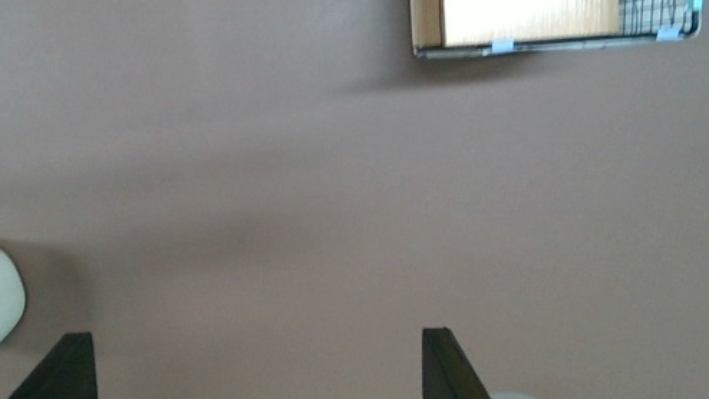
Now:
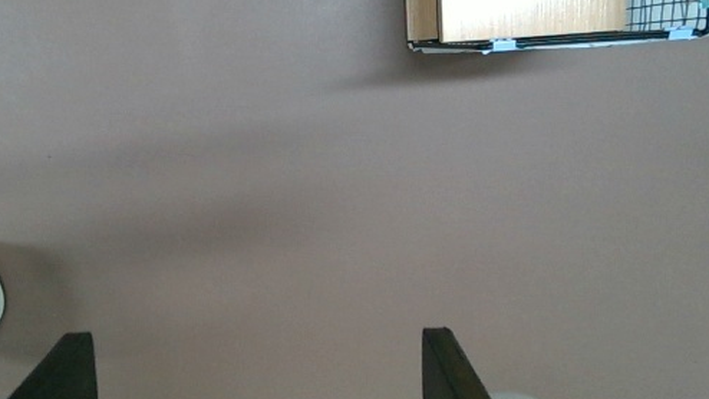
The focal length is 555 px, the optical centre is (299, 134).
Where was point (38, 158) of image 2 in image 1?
[58, 160]
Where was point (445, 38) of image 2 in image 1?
[448, 42]
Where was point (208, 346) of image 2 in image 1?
[221, 342]
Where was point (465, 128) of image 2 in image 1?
[468, 130]
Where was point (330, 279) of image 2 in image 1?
[339, 276]
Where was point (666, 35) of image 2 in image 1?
[655, 36]
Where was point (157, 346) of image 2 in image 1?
[172, 342]
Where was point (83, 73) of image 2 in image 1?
[103, 79]
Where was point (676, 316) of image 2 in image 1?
[676, 312]
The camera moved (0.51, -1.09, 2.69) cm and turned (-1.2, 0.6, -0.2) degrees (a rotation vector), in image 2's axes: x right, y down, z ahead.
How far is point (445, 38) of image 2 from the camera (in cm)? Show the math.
Same point in image 1: (448, 42)
Lens distortion: small
Without the rotation = (448, 42) rotated by (1.2, -0.6, 0.2) degrees = (443, 31)
Disparity in y = 31 - 38 = -7 px, too small to triangulate
Estimated depth ≈ 46.0 cm
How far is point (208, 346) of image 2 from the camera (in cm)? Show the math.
Same point in image 1: (221, 342)
Lens distortion: small
Without the rotation = (221, 342) rotated by (1.2, -0.6, 0.2) degrees = (215, 329)
Disparity in y = 329 - 346 = -17 px
Pixels from centre = 329 - 134 = 195 px
Depth = (focal length * move down - pixels from centre * move ahead) / disparity = (555 * (-1.09) - 195 * 2.69) / (-17) = (-604.95 - 524.55) / (-17) = -1129.5 / (-17) = 66.4 cm
